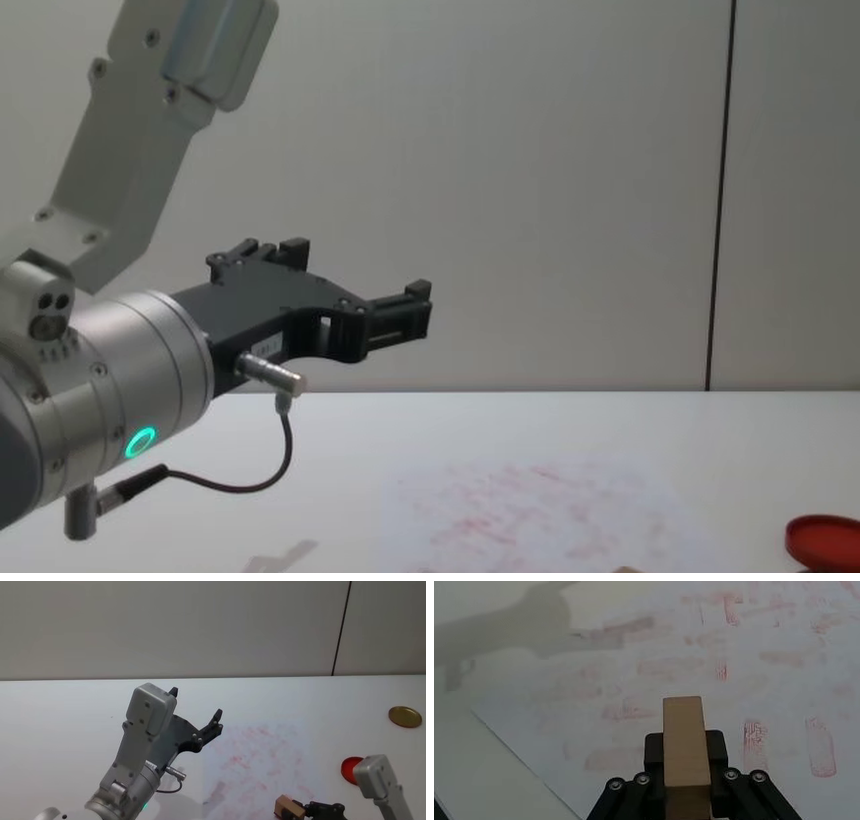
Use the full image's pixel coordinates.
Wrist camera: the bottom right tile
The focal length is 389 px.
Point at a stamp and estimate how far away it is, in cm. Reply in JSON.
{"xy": [686, 752], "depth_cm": 14.9}
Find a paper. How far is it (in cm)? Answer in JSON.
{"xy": [774, 624], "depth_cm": 27.6}
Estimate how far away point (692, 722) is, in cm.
15.9
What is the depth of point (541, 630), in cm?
27.6
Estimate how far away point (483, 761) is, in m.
0.20
